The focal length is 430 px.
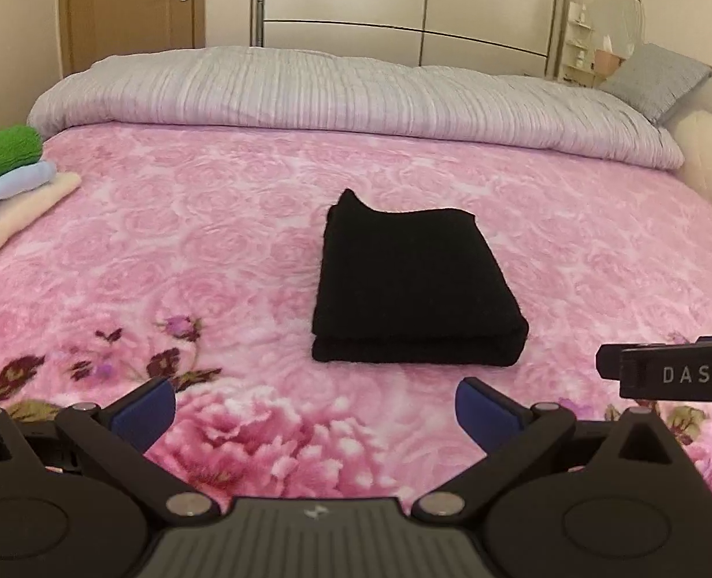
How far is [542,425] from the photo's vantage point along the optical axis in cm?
8.7

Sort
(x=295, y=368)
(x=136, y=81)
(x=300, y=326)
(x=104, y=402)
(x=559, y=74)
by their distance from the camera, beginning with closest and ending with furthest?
(x=104, y=402) → (x=295, y=368) → (x=300, y=326) → (x=136, y=81) → (x=559, y=74)

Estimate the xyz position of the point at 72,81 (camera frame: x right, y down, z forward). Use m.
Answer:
(-0.775, -0.581, 0.905)

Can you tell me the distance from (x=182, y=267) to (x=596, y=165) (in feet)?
3.723

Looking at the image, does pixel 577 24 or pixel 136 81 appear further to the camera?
pixel 577 24

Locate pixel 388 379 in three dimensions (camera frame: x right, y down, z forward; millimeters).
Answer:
(29, 79, 375)

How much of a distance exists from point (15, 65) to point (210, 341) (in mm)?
2126

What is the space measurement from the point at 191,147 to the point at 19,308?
58.0 centimetres

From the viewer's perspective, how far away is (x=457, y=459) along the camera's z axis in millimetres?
313

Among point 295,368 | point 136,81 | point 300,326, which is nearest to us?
point 295,368

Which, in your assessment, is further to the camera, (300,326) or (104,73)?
(104,73)

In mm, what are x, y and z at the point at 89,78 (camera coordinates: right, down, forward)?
(-715, -580, 911)

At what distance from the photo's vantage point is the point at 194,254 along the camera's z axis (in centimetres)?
51.6

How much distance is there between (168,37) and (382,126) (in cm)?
164.5

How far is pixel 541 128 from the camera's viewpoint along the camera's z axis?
104.9 centimetres

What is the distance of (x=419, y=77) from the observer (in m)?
1.138

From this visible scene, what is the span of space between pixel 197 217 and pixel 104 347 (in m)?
0.298

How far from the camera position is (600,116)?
43.41 inches

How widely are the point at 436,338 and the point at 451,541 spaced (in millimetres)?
348

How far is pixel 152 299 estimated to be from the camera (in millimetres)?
426

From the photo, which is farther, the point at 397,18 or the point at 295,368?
the point at 397,18

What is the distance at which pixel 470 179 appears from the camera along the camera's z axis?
845 mm

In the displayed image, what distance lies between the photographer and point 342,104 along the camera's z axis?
38.26 inches
